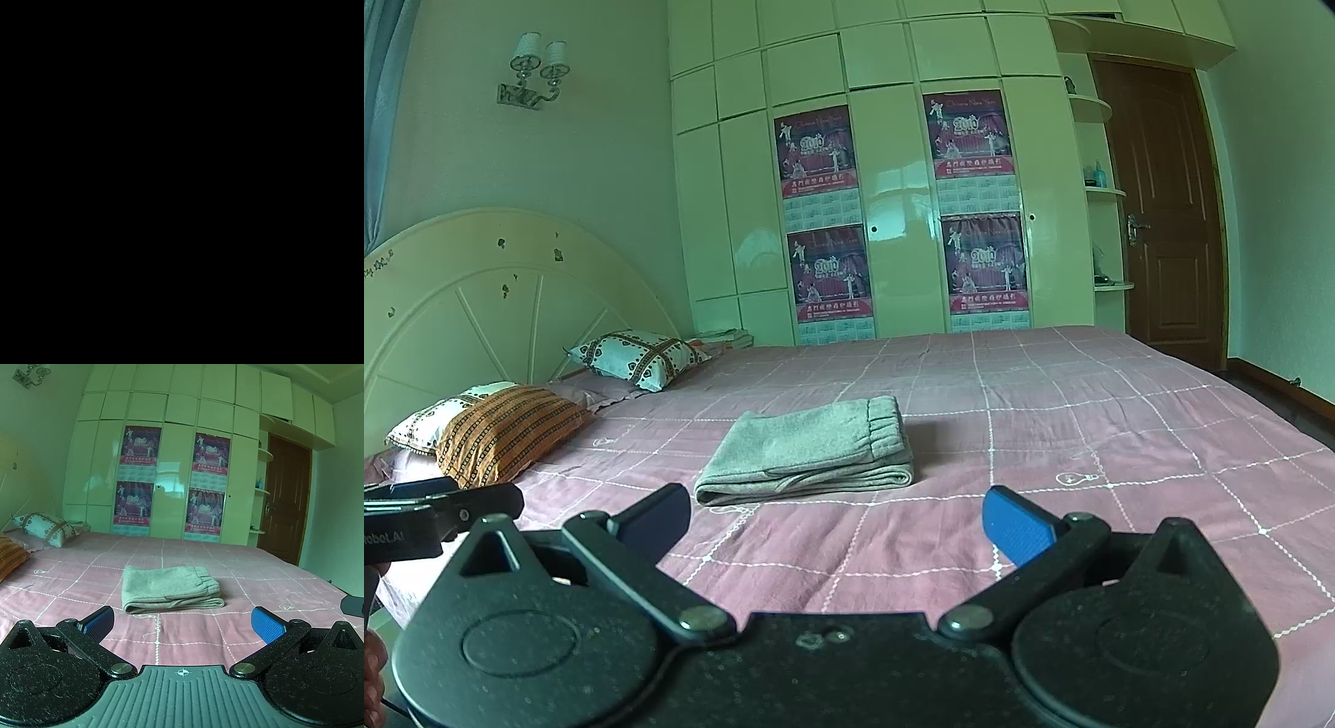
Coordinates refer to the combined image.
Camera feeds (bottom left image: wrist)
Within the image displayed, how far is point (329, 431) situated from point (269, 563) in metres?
2.45

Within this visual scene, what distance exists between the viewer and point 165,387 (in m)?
1.81

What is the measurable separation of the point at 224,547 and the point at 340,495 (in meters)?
1.97

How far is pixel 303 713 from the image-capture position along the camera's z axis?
0.111ft

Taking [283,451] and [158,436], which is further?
[283,451]

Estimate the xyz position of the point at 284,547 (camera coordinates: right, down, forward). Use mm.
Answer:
(1494, 13, 2829)

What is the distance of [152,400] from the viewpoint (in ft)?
6.05

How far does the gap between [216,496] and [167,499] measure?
0.52 m

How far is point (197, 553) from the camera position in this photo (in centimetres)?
135.4

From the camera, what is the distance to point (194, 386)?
6.008ft

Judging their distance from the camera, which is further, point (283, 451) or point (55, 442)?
point (283, 451)

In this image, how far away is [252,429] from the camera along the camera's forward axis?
6.594 ft

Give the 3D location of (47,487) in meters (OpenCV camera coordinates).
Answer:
(-1.206, -0.544, 1.548)

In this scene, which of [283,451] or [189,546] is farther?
[283,451]

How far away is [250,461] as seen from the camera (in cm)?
210.4

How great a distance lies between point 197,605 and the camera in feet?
2.12

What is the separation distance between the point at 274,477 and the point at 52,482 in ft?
8.84
